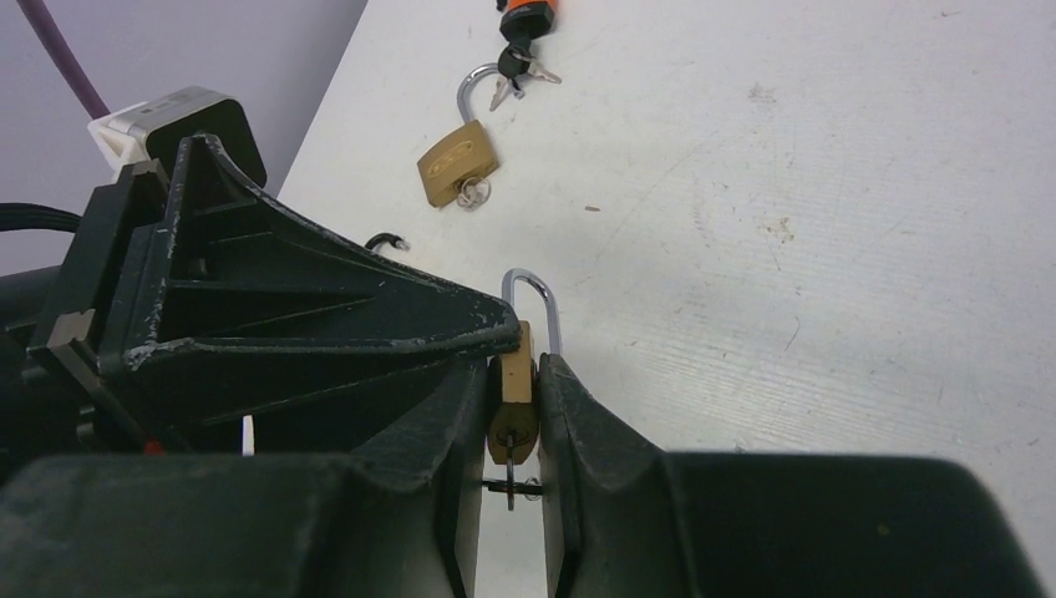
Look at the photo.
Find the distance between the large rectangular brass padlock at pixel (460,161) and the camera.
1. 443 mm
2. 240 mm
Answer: 1
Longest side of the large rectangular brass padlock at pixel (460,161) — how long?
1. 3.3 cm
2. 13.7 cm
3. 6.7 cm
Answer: 3
